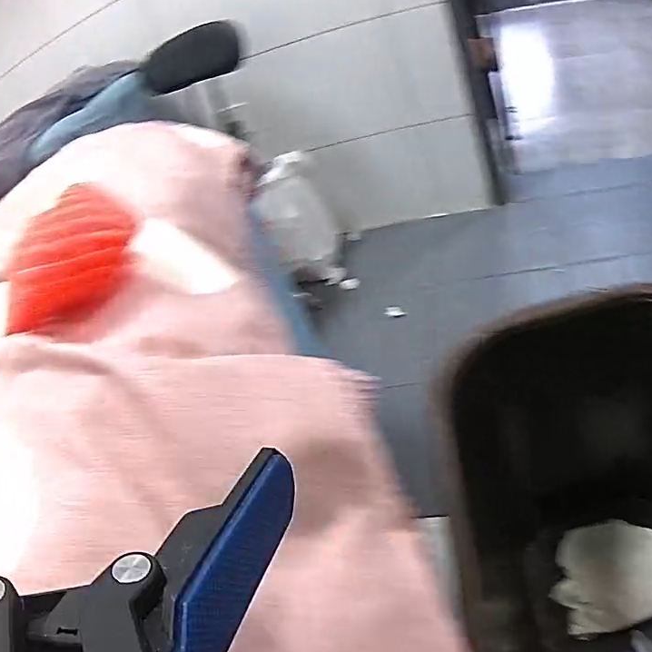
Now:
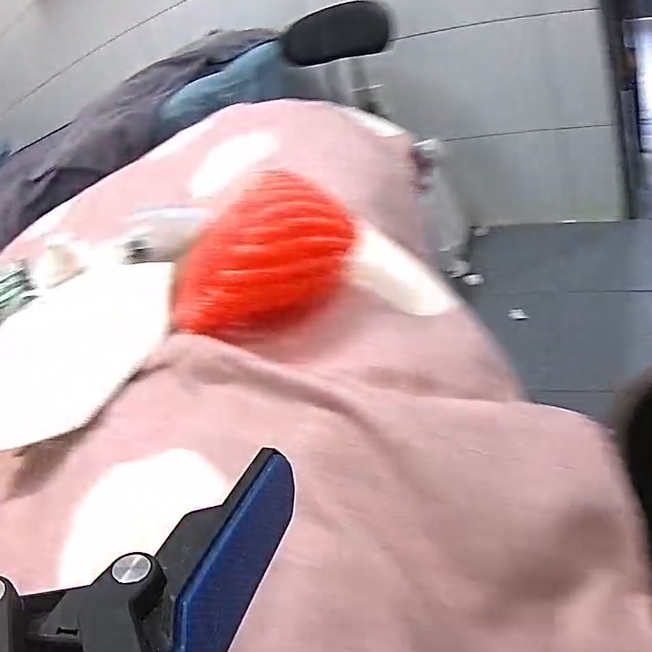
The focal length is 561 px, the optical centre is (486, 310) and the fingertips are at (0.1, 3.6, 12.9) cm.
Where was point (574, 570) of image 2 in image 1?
[321, 506]
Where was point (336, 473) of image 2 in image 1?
[96, 426]
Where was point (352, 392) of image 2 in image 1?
[115, 358]
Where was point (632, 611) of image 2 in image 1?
[391, 546]
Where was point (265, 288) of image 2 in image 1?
[57, 282]
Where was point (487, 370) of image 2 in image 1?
[251, 333]
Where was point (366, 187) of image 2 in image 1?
[176, 191]
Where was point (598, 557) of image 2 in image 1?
[346, 492]
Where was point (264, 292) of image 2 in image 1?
[57, 286]
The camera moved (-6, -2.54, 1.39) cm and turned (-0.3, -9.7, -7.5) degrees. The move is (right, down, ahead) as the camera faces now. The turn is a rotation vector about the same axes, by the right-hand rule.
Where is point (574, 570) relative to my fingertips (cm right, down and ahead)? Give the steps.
Match in image 1: (321, 506)
Lens distortion: too large to triangulate
Depth: about 16.4 cm
Right of the camera: about 2.8 cm
Down from the camera: about 8.3 cm
Offset = (right, down, depth) - fingertips = (2.8, 8.3, 16.4) - (0.1, 3.6, 12.9) = (2.7, 4.7, 3.5) cm
Between the fingers? no
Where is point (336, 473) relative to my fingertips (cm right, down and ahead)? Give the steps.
Match in image 1: (96, 426)
Lens distortion: too large to triangulate
Depth: about 15.1 cm
Right of the camera: about -4.3 cm
Down from the camera: about 4.7 cm
Offset = (right, down, depth) - fingertips = (-4.3, 4.7, 15.1) - (0.1, 3.6, 12.9) = (-4.4, 1.1, 2.2) cm
Between the fingers? no
